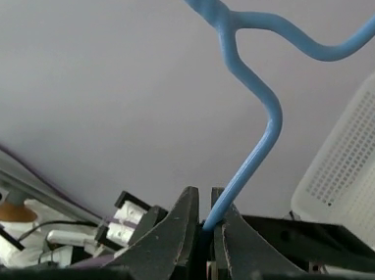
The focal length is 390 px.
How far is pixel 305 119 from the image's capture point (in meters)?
0.82

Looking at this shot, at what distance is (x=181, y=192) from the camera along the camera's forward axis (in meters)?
0.90

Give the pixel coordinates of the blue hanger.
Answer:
[229,46]

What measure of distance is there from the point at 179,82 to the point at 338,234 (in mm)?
536

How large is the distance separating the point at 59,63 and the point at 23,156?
0.23 m

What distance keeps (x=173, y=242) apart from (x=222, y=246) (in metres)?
0.01

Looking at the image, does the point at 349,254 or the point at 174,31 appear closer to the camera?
the point at 349,254

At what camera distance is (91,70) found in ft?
2.49

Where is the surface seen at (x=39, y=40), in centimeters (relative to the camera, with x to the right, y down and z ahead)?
(-27.3, -18.5, 73.1)

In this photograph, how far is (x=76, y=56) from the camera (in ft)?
2.45

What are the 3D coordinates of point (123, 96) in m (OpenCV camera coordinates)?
(-0.128, -0.088, 0.785)

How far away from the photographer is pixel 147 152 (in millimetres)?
845

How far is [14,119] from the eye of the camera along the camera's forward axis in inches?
31.66

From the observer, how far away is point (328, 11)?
714 mm

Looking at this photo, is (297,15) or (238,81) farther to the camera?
(238,81)

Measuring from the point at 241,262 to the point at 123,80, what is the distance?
0.72 m

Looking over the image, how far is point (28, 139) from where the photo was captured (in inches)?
32.51

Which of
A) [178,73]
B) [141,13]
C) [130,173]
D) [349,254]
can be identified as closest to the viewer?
[349,254]
